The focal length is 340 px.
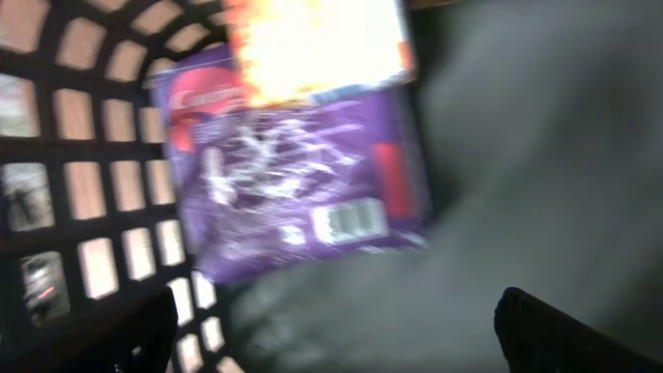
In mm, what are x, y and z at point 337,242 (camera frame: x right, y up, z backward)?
(2, -29, -175)

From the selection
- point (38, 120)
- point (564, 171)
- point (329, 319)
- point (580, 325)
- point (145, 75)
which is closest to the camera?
point (580, 325)

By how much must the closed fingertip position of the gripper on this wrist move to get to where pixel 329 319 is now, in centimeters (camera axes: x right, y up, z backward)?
(-0.2, -5.8, -13.8)

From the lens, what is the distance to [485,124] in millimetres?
210

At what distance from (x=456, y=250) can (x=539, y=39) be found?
13.9 cm

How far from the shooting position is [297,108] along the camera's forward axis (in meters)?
0.167

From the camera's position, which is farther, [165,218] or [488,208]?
[488,208]

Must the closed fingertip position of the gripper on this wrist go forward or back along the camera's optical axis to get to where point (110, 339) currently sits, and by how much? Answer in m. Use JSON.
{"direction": "back", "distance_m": 0.023}

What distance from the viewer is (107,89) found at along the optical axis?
0.159 m

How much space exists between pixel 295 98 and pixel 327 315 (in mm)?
151

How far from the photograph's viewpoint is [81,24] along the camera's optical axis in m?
0.138

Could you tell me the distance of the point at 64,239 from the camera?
13.6 cm

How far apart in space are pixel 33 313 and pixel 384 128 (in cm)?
16.2

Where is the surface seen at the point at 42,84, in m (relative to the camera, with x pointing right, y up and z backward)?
(-0.115, 0.041, -0.132)

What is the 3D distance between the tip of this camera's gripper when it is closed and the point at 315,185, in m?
0.083

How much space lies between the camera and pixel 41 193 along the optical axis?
13.0cm

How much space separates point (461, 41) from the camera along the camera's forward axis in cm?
20.8

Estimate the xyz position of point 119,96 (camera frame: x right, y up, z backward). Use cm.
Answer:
(-10.7, 4.5, -16.6)

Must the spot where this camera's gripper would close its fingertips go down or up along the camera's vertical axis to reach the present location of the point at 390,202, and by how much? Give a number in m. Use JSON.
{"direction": "up", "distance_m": 0.026}

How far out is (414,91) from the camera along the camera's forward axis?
8.43 inches

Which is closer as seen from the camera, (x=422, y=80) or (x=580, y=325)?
(x=580, y=325)

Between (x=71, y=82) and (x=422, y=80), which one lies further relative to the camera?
(x=422, y=80)

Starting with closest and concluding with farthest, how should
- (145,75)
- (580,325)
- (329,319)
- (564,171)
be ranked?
(580,325) → (145,75) → (564,171) → (329,319)

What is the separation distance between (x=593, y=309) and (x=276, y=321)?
8.14 inches

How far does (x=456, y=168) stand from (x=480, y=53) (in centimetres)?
7.2

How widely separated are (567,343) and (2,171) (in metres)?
0.177

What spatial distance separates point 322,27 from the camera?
147 millimetres
